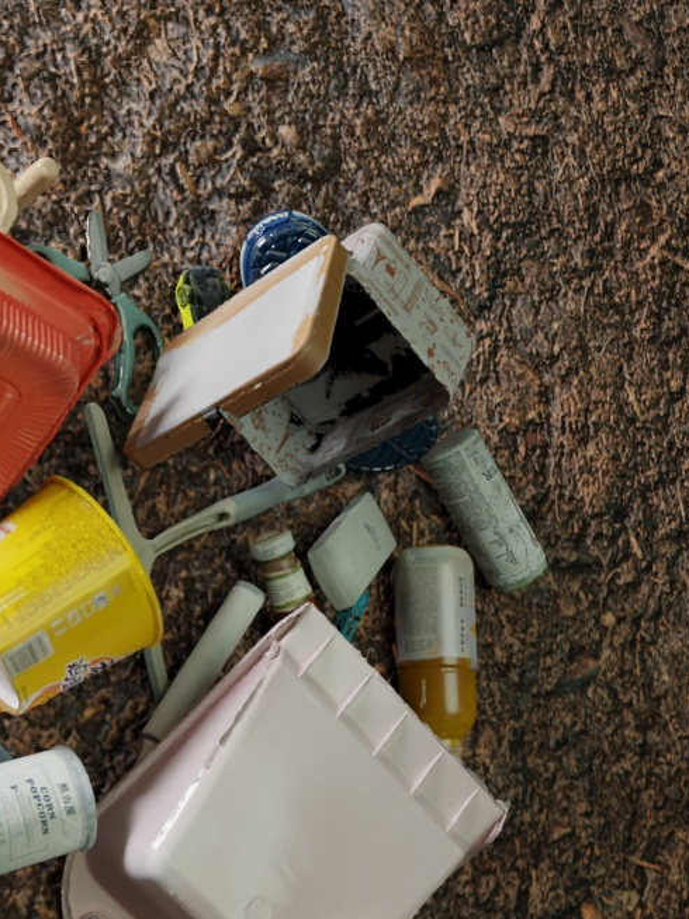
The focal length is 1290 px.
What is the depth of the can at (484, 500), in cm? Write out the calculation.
Edge pixels: (444, 437), (526, 586)
Physical size across the line of sight ≈ 15.5 cm
Size in the image = √((526 − 444)² + (586 − 437)²) = 170 px
Distance = focal length × physical size ÷ size in the image = 1290 × 15.5 ÷ 170 = 117.6 cm
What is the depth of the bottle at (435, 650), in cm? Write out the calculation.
Edge pixels: (449, 546), (456, 755)
Physical size across the line of sight ≈ 17.8 cm
Size in the image = √((456 − 449)² + (755 − 546)²) = 209 px
Distance = focal length × physical size ÷ size in the image = 1290 × 17.8 ÷ 209 = 109.9 cm
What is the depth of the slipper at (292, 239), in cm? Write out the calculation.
Edge pixels: (265, 215), (406, 466)
Physical size across the line of sight ≈ 24.1 cm
Size in the image = √((406 − 265)² + (466 − 215)²) = 288 px
Distance = focal length × physical size ÷ size in the image = 1290 × 24.1 ÷ 288 = 107.9 cm
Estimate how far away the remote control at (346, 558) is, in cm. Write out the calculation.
Edge pixels: (383, 514), (321, 589)
Physical size across the line of sight ≈ 8.0 cm
Size in the image = √((383 − 321)² + (589 − 514)²) = 97 px
Distance = focal length × physical size ÷ size in the image = 1290 × 8.0 ÷ 97 = 106.4 cm
